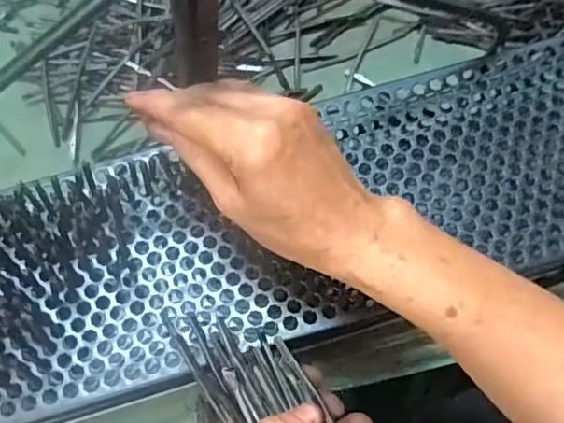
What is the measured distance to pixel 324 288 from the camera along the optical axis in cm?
31.9

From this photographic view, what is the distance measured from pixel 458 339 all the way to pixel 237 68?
294mm

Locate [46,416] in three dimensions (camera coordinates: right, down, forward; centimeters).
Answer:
(-13.1, 11.4, 27.8)

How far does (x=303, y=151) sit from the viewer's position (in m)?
0.260

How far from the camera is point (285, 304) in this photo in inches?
12.37

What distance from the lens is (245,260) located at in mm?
323

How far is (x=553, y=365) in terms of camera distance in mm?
264

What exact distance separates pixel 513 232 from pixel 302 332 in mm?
143

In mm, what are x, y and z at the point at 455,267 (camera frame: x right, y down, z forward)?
(80, 28, 269)

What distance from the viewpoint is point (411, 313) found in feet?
0.885

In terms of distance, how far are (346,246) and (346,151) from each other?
0.340 ft

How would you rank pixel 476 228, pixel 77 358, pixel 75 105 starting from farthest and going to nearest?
1. pixel 75 105
2. pixel 476 228
3. pixel 77 358

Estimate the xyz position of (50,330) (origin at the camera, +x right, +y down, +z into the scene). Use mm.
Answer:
(-133, 68, 292)

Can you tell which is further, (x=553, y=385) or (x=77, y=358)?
(x=77, y=358)

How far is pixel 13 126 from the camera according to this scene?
17.09 inches

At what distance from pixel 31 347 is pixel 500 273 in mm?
251

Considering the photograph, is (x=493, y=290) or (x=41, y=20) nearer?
(x=493, y=290)

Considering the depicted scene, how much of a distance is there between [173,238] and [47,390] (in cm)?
11.3

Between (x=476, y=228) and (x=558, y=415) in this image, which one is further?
(x=476, y=228)

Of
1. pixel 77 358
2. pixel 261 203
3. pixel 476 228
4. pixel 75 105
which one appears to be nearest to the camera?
pixel 261 203

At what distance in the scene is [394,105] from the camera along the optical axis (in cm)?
36.9

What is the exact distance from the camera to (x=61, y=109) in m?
0.442

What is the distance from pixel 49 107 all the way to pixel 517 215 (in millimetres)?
349
